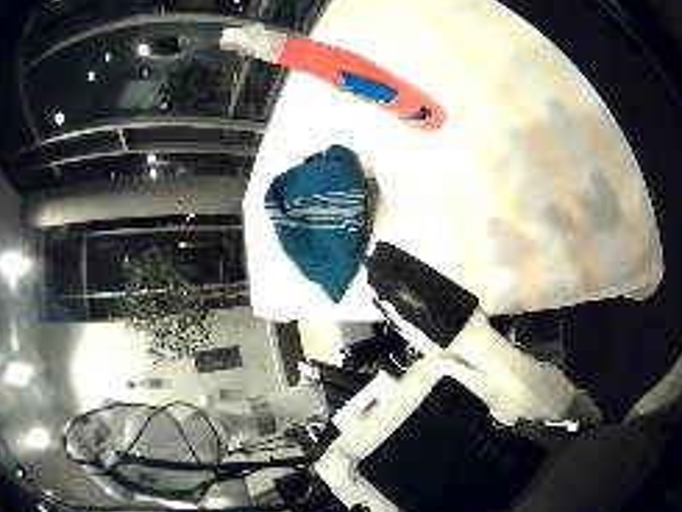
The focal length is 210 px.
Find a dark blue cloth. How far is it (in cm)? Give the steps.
Location: (313, 201)
Endpoints: (301, 164), (355, 274)
Apparent size = √((355 − 301)² + (274 − 164)²) = 123 px
Actual size ≈ 23.8 cm
Depth = focal length × actual size / apparent size = 210 × 23.8 / 123 = 40.6 cm
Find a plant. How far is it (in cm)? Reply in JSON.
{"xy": [162, 307], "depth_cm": 177.8}
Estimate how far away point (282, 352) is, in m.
2.843
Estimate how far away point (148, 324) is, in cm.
166.9
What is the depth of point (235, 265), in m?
3.262
